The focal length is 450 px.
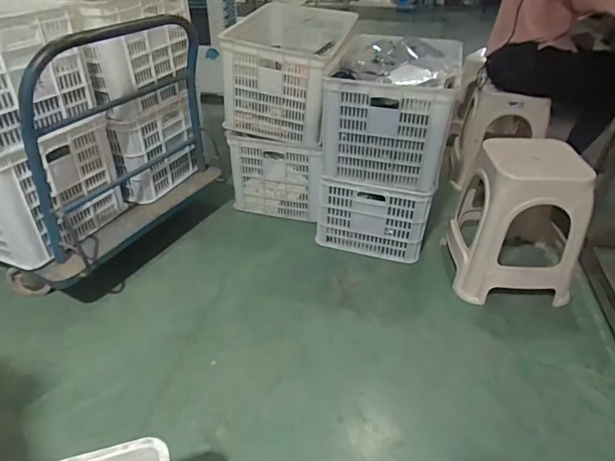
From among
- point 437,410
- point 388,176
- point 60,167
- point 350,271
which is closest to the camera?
point 437,410

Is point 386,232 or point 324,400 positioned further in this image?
point 386,232

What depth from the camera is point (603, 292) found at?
57.77 inches

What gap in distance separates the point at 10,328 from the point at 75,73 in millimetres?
777

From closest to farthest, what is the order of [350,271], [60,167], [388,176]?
1. [60,167]
2. [388,176]
3. [350,271]

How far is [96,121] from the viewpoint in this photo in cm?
133.5

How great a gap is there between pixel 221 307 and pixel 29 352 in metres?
0.555

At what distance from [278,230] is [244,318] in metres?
0.423

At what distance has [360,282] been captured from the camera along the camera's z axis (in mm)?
1611

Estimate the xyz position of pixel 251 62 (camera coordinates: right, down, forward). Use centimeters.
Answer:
(-19.3, -57.6, 154.3)

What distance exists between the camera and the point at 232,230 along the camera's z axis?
1700 millimetres

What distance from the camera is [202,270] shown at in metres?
1.558

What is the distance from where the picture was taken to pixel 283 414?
122.1 cm

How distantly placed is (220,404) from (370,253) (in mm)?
787

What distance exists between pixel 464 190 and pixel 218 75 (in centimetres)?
97.4

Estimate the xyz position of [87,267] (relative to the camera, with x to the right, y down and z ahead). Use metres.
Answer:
(-0.638, 0.107, 1.302)

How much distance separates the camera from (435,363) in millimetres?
1284

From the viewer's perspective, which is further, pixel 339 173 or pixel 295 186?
pixel 295 186

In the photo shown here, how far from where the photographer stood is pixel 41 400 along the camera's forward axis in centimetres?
119.1

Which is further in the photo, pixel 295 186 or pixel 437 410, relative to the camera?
pixel 295 186

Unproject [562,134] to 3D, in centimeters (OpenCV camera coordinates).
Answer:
(112.5, -42.3, 198.9)

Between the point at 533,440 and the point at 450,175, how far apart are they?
48.27 inches

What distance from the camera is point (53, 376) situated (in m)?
1.254
